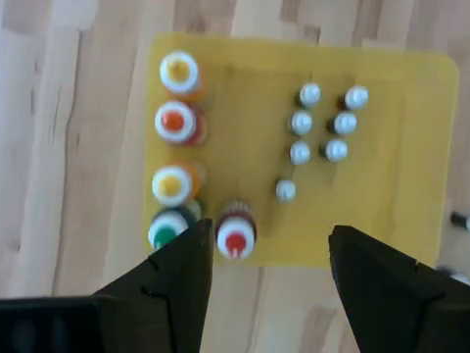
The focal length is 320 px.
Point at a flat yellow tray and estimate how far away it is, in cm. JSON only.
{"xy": [400, 226], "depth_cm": 33.7}
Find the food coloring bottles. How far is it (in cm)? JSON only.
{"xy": [175, 122], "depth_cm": 22.0}
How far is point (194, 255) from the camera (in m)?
0.077
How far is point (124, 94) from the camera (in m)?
0.315
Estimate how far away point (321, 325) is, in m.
0.345
